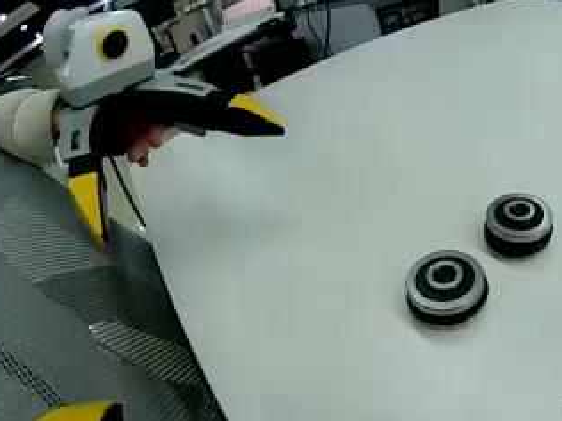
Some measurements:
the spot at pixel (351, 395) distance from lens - 16.4 cm
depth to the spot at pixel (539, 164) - 24.3 cm
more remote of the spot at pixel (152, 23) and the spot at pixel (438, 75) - the spot at pixel (152, 23)
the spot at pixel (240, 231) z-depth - 32.0 cm
